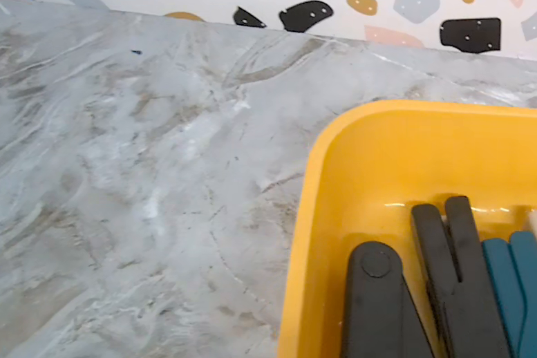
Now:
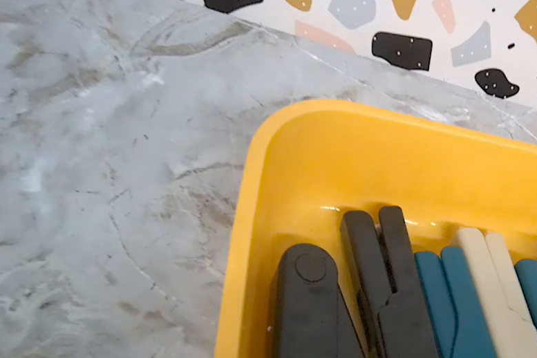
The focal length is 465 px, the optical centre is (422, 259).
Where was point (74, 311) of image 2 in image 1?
[185, 316]
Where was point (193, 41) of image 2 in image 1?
[274, 64]
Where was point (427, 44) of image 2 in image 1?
[495, 23]
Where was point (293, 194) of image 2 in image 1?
[361, 195]
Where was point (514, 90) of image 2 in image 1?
out of view
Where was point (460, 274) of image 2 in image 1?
[530, 259]
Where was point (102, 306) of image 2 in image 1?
[206, 310]
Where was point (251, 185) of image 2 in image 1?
[310, 193]
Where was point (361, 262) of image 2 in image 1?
[428, 254]
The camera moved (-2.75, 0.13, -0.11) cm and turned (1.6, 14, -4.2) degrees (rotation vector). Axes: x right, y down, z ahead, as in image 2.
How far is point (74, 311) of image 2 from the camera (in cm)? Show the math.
In image 1: (185, 316)
Lens distortion: small
Corrected for the turn = (185, 316) rotated by (-1.6, -14, 4.2) degrees = (11, 315)
Disparity in x = 11 - 74 = -63 px
Pixels from centre = 11 - 422 = -411 px
Depth = (focal length * move right - pixels from centre * move ahead) / disparity = (465 * (-2.75) - (-411) * (-0.11)) / (-63) = (-1278.75 - 45.21) / (-63) = -1323.96 / (-63) = 21.0 cm
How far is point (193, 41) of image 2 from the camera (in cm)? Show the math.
In image 1: (274, 64)
Lens distortion: small, but non-square pixels can throw off triangulation
Depth by eye ~ 33.4 cm
